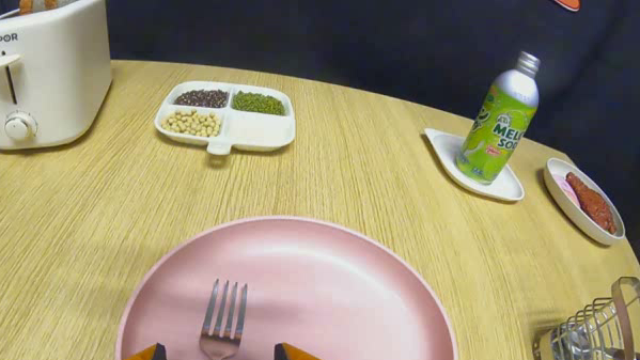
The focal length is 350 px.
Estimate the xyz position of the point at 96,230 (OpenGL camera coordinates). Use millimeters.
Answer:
(-167, -42, -223)

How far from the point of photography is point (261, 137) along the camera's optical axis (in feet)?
1.199

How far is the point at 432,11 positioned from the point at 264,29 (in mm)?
340

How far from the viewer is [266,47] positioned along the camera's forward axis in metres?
0.659

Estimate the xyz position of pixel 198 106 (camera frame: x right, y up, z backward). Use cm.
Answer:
(-14.0, 10.4, -39.2)

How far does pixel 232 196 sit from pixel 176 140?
107 mm

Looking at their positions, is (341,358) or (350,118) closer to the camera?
(341,358)

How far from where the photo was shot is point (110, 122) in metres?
0.355

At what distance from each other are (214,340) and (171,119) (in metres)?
0.279

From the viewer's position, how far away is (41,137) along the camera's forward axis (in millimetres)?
264

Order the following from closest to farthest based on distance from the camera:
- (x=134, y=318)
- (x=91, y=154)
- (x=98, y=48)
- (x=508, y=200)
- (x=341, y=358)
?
(x=134, y=318) → (x=341, y=358) → (x=91, y=154) → (x=98, y=48) → (x=508, y=200)

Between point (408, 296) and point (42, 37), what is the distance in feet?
1.246

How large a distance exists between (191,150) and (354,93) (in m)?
0.342

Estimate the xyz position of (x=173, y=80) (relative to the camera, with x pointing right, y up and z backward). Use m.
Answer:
(-0.215, 0.182, -0.489)

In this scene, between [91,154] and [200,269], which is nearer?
[200,269]

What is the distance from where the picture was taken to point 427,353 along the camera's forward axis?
0.196 m

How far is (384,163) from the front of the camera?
405 mm

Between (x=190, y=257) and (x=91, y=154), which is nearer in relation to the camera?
(x=190, y=257)

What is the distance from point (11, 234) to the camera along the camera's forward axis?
19.0 centimetres

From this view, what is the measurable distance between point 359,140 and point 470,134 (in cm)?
14.9

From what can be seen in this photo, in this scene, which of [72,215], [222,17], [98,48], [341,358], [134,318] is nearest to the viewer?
[134,318]

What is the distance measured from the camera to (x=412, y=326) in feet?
0.704

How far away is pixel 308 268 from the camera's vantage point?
0.240m
